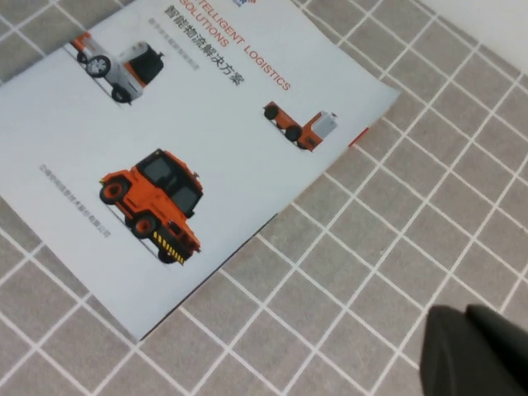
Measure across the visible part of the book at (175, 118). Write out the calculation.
Actual size ≈ 20.9 cm
Edges: (93, 28), (268, 220)
Size in pixels = √((268 - 93)² + (220 - 28)²) = 260 px
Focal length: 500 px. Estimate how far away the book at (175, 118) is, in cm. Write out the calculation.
Depth = focal length × actual size / size in pixels = 500 × 20.9 / 260 = 40.2 cm
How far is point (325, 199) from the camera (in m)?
0.395
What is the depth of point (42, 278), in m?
0.338
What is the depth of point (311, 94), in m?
0.422
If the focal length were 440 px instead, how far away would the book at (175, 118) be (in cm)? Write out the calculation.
Depth = focal length × actual size / size in pixels = 440 × 20.9 / 260 = 35.4 cm
